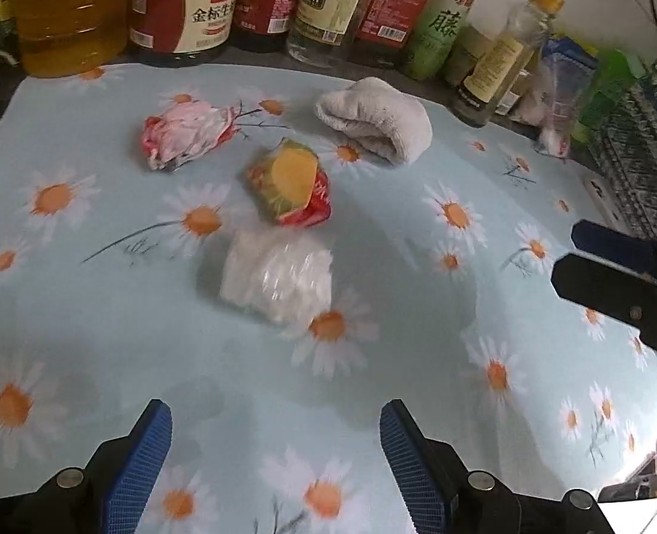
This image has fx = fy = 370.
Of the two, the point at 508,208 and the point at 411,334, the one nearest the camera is the point at 411,334.
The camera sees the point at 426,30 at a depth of 35.0cm.
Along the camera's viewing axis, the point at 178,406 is 16.3cm out.
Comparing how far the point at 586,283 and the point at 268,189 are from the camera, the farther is the point at 268,189.
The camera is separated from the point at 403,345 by 22.3cm.
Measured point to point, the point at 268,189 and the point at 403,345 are 12.8cm apart.
